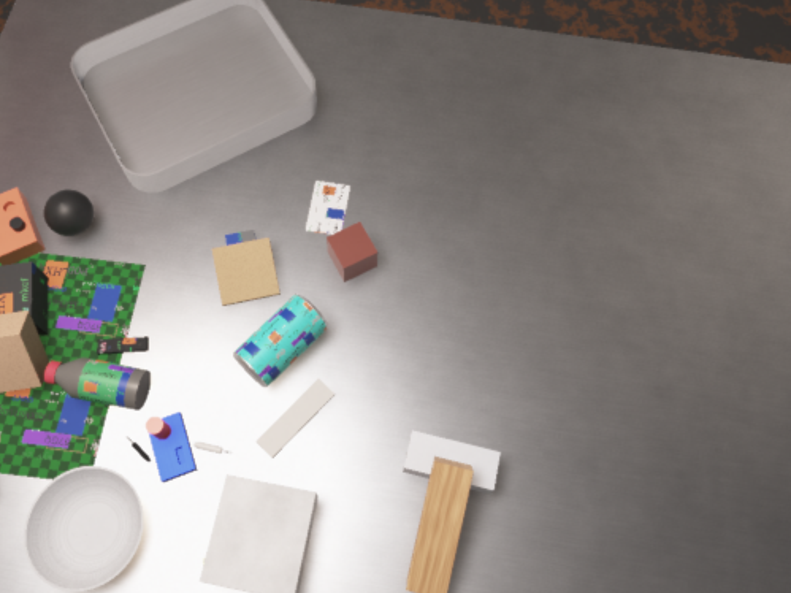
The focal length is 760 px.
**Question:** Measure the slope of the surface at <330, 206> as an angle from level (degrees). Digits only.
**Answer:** 0

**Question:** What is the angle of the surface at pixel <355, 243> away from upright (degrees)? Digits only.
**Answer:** 90

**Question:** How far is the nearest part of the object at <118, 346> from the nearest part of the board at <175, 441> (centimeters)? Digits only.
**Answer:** 10.0

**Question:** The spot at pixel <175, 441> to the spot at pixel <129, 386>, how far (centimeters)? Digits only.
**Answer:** 9.5

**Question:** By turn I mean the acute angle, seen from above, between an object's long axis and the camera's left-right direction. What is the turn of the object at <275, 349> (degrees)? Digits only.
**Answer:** 47

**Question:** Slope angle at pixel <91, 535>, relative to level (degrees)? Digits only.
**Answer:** 0

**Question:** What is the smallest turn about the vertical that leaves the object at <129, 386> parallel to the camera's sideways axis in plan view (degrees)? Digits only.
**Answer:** 10

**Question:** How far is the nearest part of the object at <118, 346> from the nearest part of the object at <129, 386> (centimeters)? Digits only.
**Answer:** 1.7

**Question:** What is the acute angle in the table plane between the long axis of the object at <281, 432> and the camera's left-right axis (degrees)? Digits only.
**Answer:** 47

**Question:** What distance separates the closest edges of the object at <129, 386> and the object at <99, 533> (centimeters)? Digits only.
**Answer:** 7.8

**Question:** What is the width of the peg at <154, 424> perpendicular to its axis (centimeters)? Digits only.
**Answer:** 2.3

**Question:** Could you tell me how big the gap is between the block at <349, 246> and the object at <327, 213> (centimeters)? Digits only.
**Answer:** 1.6

